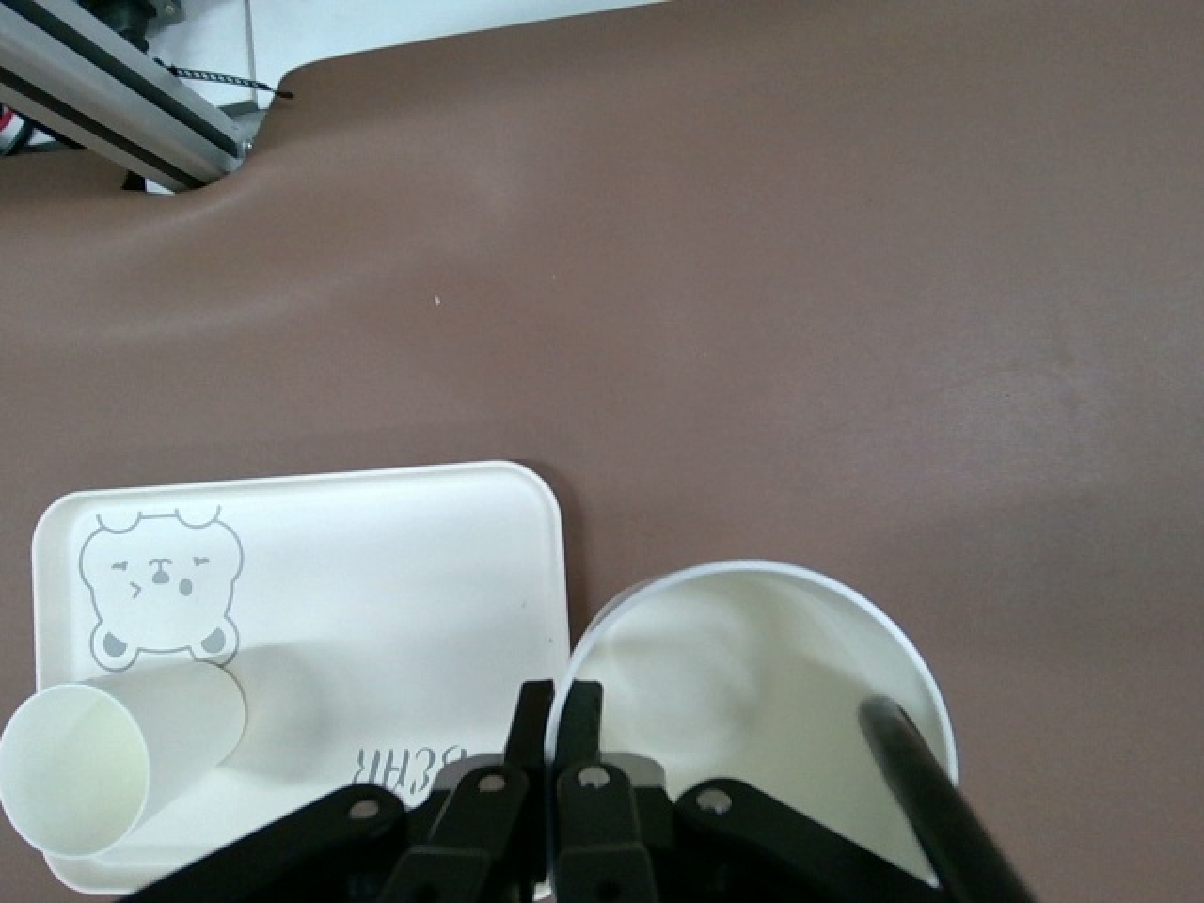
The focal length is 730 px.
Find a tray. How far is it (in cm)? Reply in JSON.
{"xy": [379, 606], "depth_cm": 38.9}
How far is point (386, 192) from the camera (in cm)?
39.9
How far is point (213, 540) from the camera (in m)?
0.41
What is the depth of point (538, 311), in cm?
38.3
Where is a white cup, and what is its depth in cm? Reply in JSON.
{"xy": [98, 753], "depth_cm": 36.7}
